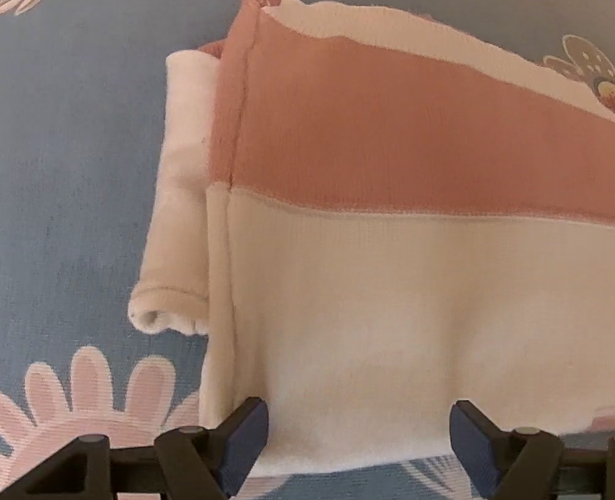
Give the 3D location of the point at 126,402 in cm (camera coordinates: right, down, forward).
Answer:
(-7.0, 5.6, 15.6)

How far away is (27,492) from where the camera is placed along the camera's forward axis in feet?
0.211

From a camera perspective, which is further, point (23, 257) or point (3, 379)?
point (23, 257)

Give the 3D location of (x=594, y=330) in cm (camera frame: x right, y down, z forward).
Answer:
(13.6, 3.6, 18.2)

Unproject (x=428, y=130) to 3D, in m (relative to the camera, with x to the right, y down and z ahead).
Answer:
(0.059, -0.061, 0.214)

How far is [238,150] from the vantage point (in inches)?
7.23

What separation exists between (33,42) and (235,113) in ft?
0.606

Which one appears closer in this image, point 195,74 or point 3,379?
point 3,379

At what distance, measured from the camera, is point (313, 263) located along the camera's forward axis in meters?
0.174

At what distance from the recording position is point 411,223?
0.189 meters

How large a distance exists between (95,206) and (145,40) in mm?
125

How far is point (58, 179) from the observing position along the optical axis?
0.647 feet

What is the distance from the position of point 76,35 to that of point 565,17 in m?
0.449

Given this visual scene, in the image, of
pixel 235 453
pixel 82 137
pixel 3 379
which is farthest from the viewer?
pixel 82 137

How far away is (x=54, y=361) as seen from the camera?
0.520 feet

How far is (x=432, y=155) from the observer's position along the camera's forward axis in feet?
0.680

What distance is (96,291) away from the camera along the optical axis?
0.175 metres

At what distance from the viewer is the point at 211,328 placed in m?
0.154

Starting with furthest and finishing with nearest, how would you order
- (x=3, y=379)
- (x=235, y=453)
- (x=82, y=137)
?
(x=82, y=137) > (x=3, y=379) > (x=235, y=453)

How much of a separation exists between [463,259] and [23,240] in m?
0.199

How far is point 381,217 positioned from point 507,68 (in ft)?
0.546

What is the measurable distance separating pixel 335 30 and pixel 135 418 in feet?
0.721

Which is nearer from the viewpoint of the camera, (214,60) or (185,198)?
(185,198)
